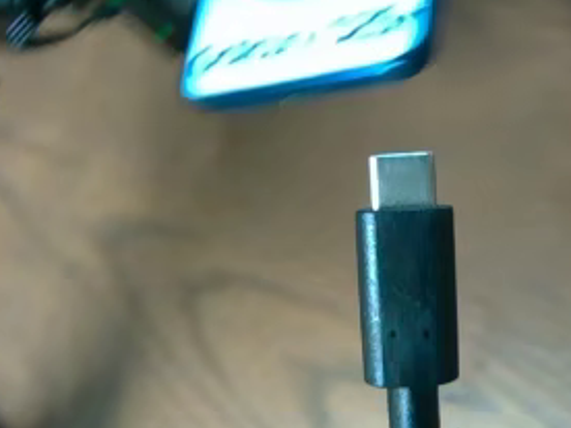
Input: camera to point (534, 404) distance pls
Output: Seen from the camera, point (534, 404) lies at a depth of 29.5 cm.
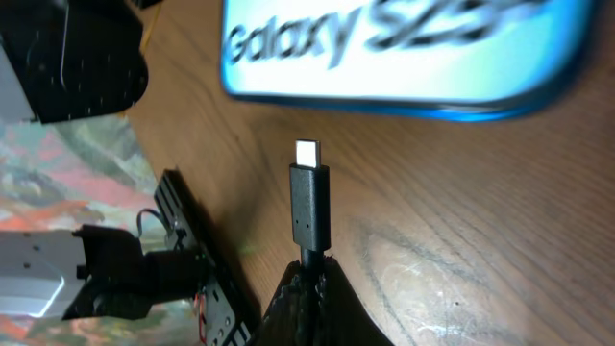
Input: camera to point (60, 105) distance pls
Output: Seen from the camera, point (60, 105) lies at a depth of 16.9 cm.
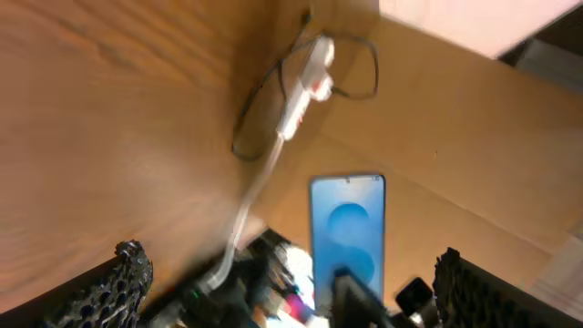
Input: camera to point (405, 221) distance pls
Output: Seen from the camera, point (405, 221) lies at a depth of 94.5 cm.
